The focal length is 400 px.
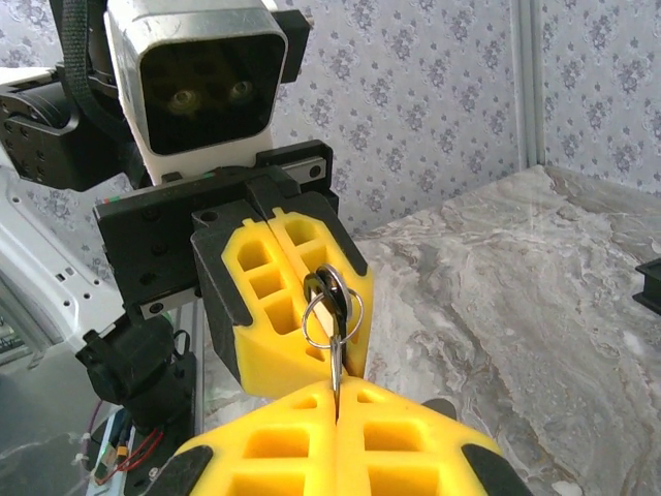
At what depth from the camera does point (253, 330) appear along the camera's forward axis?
11.9 cm

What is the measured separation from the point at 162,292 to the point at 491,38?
79.8cm

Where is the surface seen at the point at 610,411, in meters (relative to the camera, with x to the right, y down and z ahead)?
(0.244, 0.143, 0.348)

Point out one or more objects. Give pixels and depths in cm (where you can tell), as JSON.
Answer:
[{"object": "keyring", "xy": [336, 364]}, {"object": "keys", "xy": [324, 290], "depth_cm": 11.6}]

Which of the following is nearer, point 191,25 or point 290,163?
point 191,25

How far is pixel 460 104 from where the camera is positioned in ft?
2.555

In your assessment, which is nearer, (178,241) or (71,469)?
(178,241)

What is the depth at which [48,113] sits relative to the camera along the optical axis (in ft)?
0.728

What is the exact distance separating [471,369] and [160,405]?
0.344 m

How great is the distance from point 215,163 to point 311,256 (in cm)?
5.9

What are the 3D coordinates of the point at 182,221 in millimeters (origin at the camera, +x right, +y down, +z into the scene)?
(-54, -10, 146)

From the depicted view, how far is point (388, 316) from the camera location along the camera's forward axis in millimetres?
540

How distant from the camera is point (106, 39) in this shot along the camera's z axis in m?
0.169

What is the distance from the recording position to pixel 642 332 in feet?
1.338

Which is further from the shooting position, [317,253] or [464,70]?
[464,70]

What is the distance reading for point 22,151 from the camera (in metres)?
0.230

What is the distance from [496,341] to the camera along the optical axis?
1.479ft

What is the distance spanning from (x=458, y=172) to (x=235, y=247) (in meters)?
0.778
